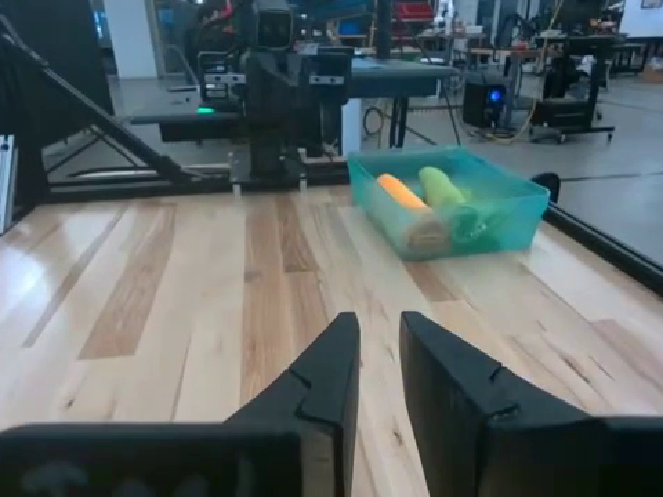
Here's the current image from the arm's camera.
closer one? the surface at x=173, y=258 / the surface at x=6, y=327 The surface at x=6, y=327.
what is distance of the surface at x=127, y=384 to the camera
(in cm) 33.1 centimeters.
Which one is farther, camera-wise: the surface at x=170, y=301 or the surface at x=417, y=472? The surface at x=170, y=301.
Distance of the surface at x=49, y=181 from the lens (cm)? 70.4 centimeters.
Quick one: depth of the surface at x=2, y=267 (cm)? 50.5 centimeters.
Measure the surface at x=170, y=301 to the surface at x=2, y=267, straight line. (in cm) 23.1 centimeters.
